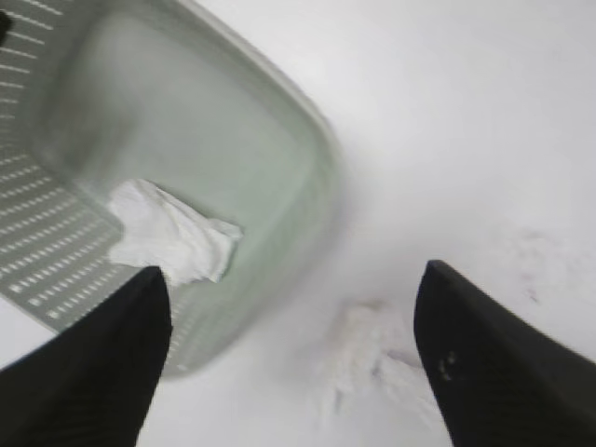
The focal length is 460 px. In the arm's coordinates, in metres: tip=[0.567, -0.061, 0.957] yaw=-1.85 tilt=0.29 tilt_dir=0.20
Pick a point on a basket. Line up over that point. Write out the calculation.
Basket: at (307, 158)
Going straight down, the gripper lands at: (327, 201)
Gap right in the image ≈ -0.012 m
Gap up in the image ≈ 0.027 m
Image right, in the arm's axes = (cos(yaw), sin(yaw)) = (cos(-1.85), sin(-1.85)) = (-0.276, -0.961)
Image up, in the arm's axes = (-sin(yaw), cos(yaw)) = (0.961, -0.276)
Move = gap right × image right + gap up × image up = -0.012 × (-0.276, -0.961) + 0.027 × (0.961, -0.276) = (0.029, 0.004) m
Target = tip + move = (0.567, -0.061) + (0.029, 0.004) = (0.596, -0.057) m
Length of the move = √(0.029² + 0.004²) = 0.029 m
Already lined up (within 0.02 m)? 0.029 ≥ 0.02, so no
